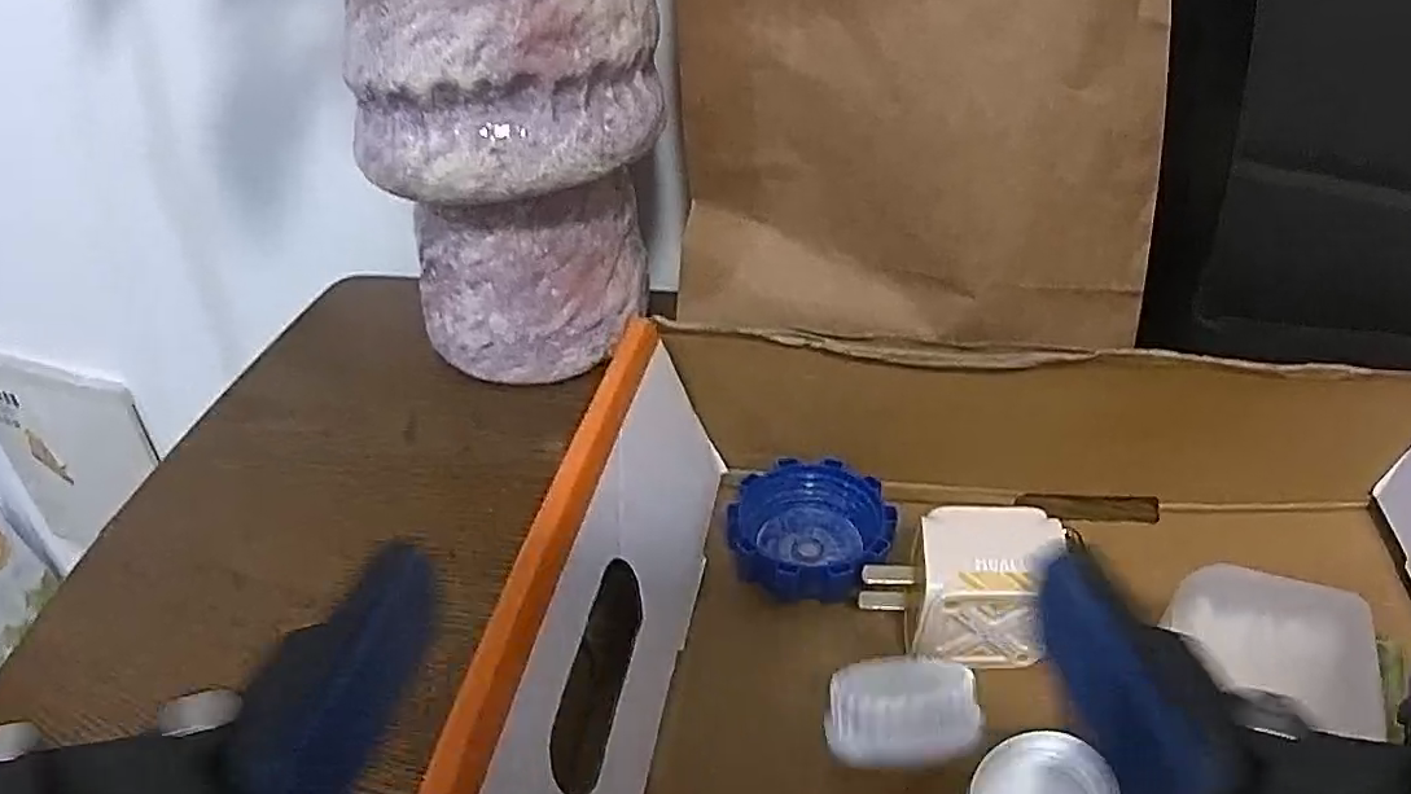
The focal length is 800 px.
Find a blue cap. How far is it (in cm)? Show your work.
Location: (810, 529)
Opposite edges: (727, 532), (896, 528)
Apparent span = √((896 - 727)² + (532 - 528)²) = 169 px
Physical span ≈ 5.2 cm
Distance from the camera = focal length × physical span / apparent span = 800 × 5.2 / 169 = 24.6 cm
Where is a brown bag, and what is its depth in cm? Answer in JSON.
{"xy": [919, 48], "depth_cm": 28.2}
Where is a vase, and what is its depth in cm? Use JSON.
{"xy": [498, 73], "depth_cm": 25.3}
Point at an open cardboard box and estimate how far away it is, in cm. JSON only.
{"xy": [530, 644], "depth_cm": 15.4}
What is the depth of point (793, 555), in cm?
23.1
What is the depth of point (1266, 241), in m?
0.247
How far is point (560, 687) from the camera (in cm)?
16.0
